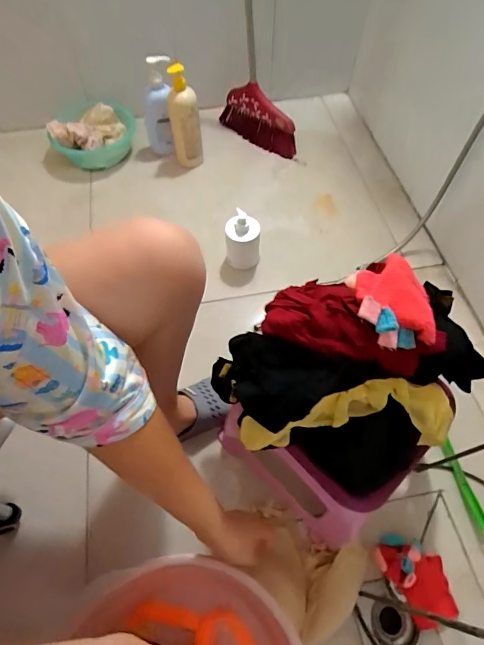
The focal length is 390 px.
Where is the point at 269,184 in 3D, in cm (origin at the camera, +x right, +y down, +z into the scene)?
(8.3, -42.1, 120.1)

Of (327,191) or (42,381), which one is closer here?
(42,381)

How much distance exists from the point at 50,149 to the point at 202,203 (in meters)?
0.514

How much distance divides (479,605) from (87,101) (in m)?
1.593

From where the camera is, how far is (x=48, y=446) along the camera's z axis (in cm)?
81.4

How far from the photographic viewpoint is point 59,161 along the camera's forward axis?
1.196 meters

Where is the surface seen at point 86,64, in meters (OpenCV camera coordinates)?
(-0.468, -0.779, 1.185)

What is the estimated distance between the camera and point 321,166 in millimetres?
1201

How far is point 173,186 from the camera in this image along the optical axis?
3.818 ft

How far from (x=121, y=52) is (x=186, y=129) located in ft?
0.878

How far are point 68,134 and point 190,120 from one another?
0.381 m

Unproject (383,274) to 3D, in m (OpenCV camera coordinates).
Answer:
(0.159, -0.053, 0.441)

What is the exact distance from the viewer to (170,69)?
0.999 metres

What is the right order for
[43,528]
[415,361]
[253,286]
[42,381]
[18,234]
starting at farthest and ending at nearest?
[253,286] → [43,528] → [415,361] → [42,381] → [18,234]

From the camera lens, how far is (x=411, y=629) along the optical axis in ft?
2.166

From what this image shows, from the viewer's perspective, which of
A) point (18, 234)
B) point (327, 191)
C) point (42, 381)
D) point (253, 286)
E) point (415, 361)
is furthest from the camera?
point (327, 191)

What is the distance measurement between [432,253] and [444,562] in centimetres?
73.7

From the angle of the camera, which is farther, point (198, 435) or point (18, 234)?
point (198, 435)

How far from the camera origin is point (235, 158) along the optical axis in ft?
4.245

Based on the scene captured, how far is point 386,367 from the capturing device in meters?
0.428

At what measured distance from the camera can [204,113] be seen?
4.404 feet

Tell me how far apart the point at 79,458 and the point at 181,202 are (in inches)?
28.08
